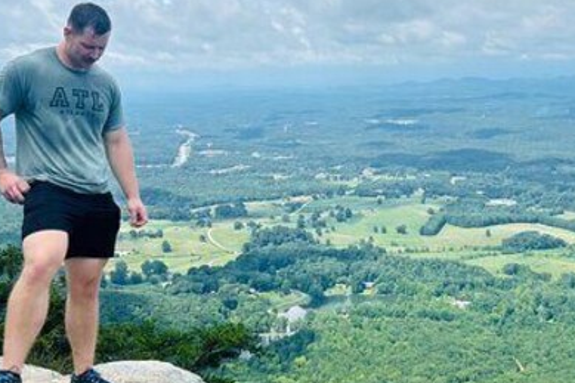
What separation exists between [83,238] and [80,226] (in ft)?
0.41

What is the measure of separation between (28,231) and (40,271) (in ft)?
1.23

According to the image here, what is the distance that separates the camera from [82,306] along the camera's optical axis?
840 centimetres

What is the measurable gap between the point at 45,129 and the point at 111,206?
0.91 metres

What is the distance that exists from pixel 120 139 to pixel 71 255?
129cm

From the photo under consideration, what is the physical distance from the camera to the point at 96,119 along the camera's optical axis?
794 centimetres

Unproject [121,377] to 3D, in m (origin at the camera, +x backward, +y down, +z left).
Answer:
(-9.84, 2.15, 1.89)

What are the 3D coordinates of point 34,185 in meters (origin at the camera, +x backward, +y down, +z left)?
(-7.58, -0.04, 2.19)

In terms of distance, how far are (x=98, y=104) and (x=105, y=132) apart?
0.49m

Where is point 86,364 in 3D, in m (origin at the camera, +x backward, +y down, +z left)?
(-8.62, 1.75, 2.01)

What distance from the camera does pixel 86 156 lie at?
7779 millimetres

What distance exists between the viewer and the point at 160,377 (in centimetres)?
1015

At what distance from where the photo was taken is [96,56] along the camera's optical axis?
25.2 feet

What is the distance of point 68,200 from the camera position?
7.60 meters

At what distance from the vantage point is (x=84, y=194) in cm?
772

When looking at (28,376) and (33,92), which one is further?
(28,376)

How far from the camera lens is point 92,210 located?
25.4 feet

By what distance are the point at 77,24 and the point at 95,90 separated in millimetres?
663

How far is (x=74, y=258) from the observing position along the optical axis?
7818 mm
